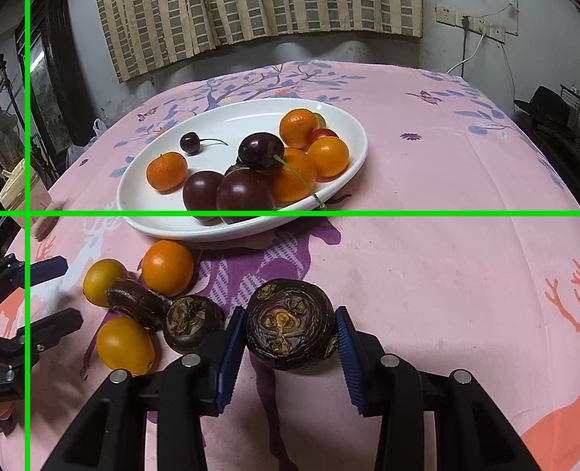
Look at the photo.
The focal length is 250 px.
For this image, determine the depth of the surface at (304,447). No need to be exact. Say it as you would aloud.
Nine centimetres.

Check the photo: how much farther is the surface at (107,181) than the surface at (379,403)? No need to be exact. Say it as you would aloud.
Twenty-five centimetres.

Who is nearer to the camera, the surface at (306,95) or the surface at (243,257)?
The surface at (243,257).

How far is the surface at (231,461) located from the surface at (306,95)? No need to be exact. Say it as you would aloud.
Forty-seven centimetres.

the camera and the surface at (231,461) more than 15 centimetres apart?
No.

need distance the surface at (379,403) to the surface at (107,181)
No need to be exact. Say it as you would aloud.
Forty-two centimetres.

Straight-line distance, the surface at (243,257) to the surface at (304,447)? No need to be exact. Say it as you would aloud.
Thirteen centimetres.

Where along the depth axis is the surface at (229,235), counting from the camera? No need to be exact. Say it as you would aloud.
Sixteen centimetres.

